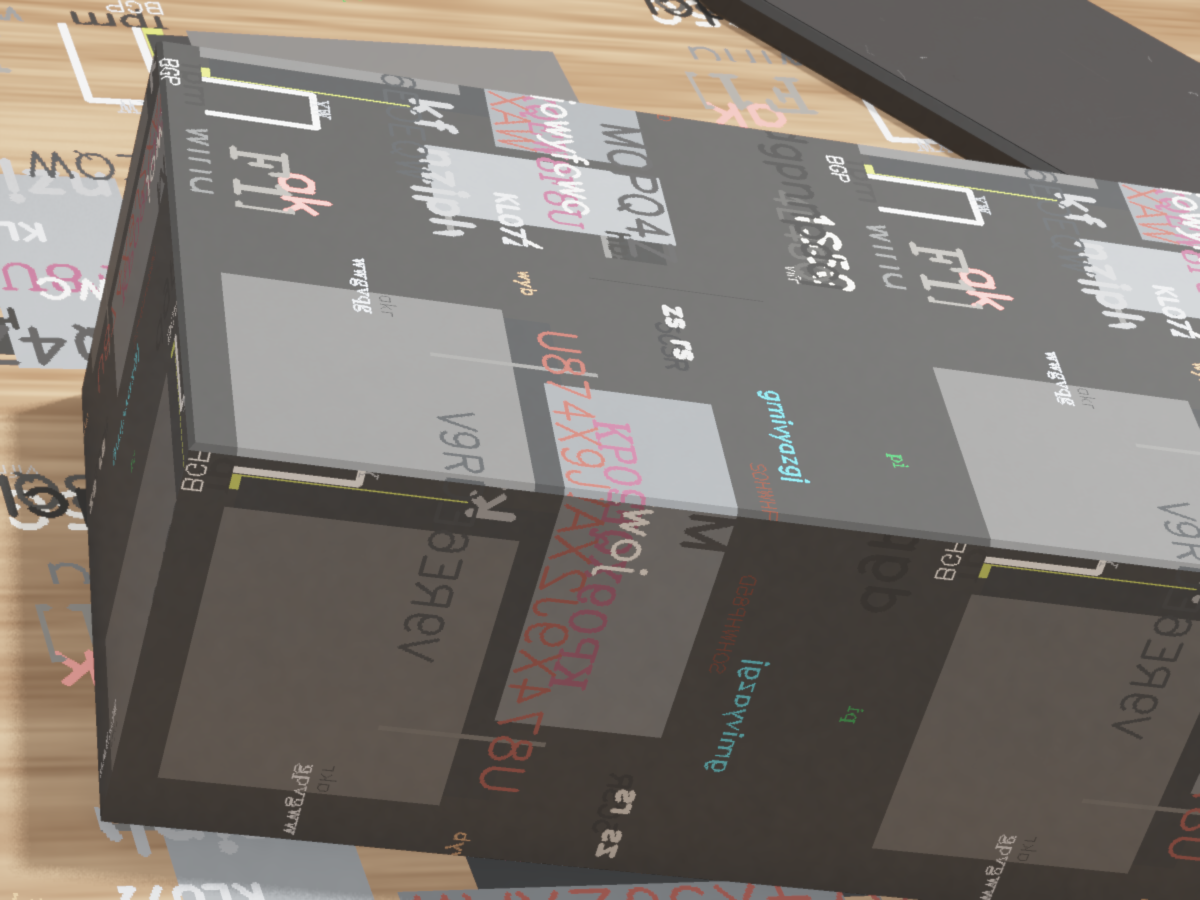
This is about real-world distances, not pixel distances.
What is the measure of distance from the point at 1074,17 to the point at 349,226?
282mm

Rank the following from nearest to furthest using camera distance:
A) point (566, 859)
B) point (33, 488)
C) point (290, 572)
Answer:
1. point (290, 572)
2. point (566, 859)
3. point (33, 488)

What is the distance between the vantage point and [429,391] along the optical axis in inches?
20.69

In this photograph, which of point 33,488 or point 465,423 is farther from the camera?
point 33,488

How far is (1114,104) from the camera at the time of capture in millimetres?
769

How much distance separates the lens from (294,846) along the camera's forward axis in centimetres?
54.7

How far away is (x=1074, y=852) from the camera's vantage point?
1.867 feet

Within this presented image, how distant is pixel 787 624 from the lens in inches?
21.04

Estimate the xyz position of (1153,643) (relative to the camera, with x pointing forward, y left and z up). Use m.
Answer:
(0.546, -0.078, -0.027)

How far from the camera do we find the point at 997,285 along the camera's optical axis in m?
0.58

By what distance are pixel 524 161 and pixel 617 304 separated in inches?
1.43

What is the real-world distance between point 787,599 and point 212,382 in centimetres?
8.5

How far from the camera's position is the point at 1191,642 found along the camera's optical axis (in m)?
0.55

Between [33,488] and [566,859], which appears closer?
[566,859]

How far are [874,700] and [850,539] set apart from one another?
30 millimetres

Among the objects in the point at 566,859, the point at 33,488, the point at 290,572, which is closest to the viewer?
the point at 290,572

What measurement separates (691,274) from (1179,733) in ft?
0.32

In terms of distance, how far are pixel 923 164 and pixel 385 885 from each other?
0.487ft

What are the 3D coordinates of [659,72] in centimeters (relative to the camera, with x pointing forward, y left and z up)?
(75.1, -1.2, 7.3)

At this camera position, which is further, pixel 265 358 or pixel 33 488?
pixel 33 488

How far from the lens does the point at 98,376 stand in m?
0.60

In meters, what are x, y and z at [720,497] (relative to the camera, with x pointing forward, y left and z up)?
(0.523, -0.016, -0.006)

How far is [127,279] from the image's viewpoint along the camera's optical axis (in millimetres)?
581
